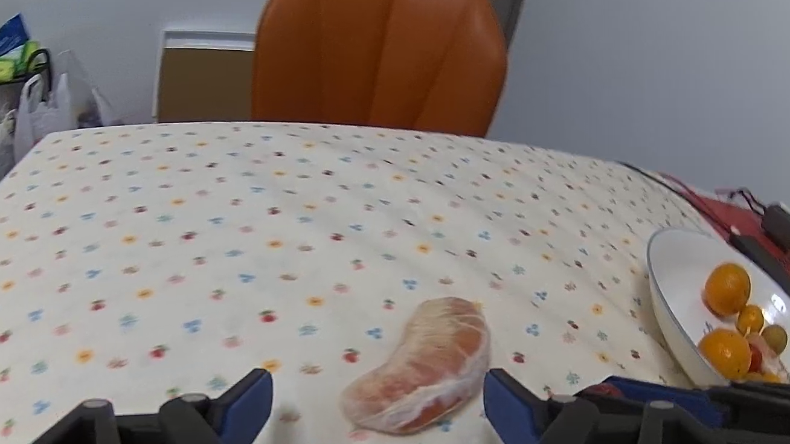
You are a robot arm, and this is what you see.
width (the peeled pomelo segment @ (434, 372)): 1.5 in.
